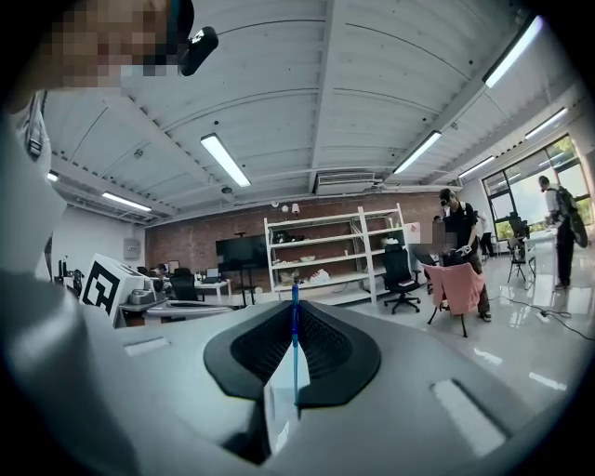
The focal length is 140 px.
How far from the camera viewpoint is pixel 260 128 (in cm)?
153.4

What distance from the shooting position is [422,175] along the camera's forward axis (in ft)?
9.928

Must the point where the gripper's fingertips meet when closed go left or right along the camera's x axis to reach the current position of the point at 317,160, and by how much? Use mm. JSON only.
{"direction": "right", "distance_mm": 330}

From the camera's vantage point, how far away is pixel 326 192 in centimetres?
320.6

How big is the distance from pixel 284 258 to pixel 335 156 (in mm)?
2378

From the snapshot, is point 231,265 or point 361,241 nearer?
point 231,265

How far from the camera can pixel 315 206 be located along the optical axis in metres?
3.372

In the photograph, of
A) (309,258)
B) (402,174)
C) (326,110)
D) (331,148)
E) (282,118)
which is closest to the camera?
(326,110)

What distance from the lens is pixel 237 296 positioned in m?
3.066

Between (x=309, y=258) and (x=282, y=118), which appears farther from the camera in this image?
(x=309, y=258)

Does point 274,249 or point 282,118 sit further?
point 274,249

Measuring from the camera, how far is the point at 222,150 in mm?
1364

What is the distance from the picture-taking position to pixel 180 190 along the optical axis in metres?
2.515

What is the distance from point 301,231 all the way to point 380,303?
2.279 m

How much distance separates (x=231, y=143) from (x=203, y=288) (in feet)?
11.170

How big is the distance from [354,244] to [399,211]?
124.8 cm

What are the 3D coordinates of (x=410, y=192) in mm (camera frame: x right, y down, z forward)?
(3294, -1245, 3371)

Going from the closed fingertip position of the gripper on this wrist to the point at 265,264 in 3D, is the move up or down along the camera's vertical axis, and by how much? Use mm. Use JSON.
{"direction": "down", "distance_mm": 541}

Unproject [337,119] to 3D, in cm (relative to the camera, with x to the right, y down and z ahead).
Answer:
(52.7, -152.2, 149.8)

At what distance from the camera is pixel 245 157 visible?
6.741ft

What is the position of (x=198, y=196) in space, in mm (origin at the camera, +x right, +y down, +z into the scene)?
(-2473, -970, 3020)

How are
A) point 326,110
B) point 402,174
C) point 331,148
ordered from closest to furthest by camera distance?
point 326,110 < point 331,148 < point 402,174

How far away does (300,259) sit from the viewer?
8.977 feet

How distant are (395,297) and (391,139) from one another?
116.43 inches

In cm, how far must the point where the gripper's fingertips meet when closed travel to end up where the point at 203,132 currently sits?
220.5

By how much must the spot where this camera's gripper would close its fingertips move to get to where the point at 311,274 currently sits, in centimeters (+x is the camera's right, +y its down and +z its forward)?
(33.1, 84.2, 301.6)

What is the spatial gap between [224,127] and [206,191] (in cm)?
193.0
